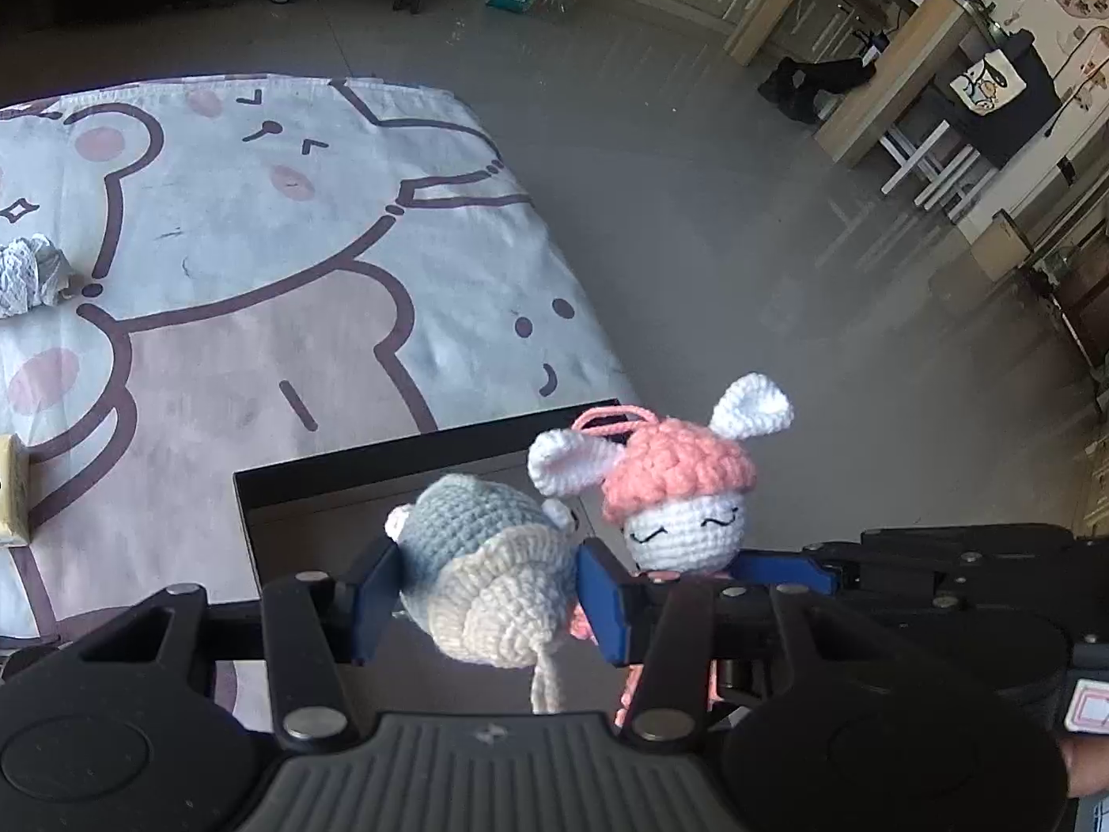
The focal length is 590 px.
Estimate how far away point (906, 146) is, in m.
1.50
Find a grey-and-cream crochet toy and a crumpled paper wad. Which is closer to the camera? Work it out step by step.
Grey-and-cream crochet toy: pixel (487, 577), depth ≈ 13.0 cm
Crumpled paper wad: pixel (5, 286), depth ≈ 25.3 cm
Depths: 13.0 < 25.3
Closer to the camera: grey-and-cream crochet toy
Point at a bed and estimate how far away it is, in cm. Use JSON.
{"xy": [254, 280], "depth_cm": 35.3}
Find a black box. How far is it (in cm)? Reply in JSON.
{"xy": [333, 482], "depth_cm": 26.5}
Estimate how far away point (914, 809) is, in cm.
3.7
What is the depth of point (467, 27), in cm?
106.6
